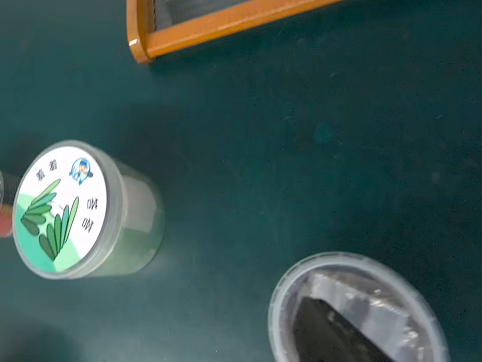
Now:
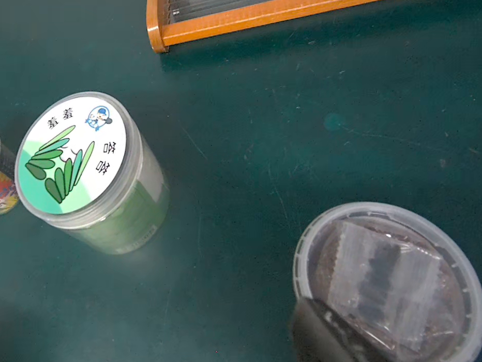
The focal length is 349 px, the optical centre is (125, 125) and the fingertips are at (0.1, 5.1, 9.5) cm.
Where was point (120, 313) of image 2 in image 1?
[128, 330]
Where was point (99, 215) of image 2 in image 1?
[90, 267]
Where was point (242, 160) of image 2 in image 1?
[233, 177]
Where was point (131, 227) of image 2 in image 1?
[126, 261]
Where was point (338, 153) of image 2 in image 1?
[327, 168]
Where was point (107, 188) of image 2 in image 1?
[93, 246]
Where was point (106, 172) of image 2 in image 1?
[91, 230]
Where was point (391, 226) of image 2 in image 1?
[362, 280]
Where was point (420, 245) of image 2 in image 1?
[388, 300]
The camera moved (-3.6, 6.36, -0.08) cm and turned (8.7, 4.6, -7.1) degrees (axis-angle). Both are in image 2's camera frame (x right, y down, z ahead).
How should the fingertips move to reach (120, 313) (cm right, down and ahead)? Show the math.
In image 1: (128, 330)
Lens distortion: small
Without the rotation = (128, 330) rotated by (-8.7, -4.6, 7.1) degrees = (67, 407)
Disparity in y = 407 - 313 = 94 px
Pixels from centre = 407 - 125 = 282 px
Depth = (focal length · move down - pixels from centre · move ahead) / disparity = (349 · 6.36 - 282 · (-0.08)) / 94 = (2219.64 - (-22.56)) / 94 = 2242.2 / 94 = 23.9 cm
Right of the camera ≈ -0.4 cm
Down from the camera ≈ 12.1 cm
Offset = (right, down, depth) - fingertips = (-0.4, 12.1, 23.9) - (0.1, 5.1, 9.5) = (-0.5, 7.0, 14.4) cm
If I closed now, would that point be between the fingertips? no
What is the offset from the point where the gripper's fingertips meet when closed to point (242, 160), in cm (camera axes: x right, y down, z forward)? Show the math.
In image 1: (233, 177)
Lens distortion: small
Without the rotation = (233, 177) rotated by (-8.7, -4.6, 7.1) degrees = (196, 243)
Disparity in y = 243 - 160 = 83 px
Pixels from centre = 243 - 125 = 118 px
Depth = (focal length · move down - pixels from centre · move ahead) / disparity = (349 · 6.36 - 118 · (-0.08)) / 83 = (2219.64 - (-9.44)) / 83 = 2229.08 / 83 = 26.9 cm
Right of the camera ≈ 9.0 cm
Down from the camera ≈ 2.5 cm
Offset = (right, down, depth) - fingertips = (9.0, 2.5, 26.9) - (0.1, 5.1, 9.5) = (8.9, -2.6, 17.4) cm
If I closed now, would that point be between the fingertips? no
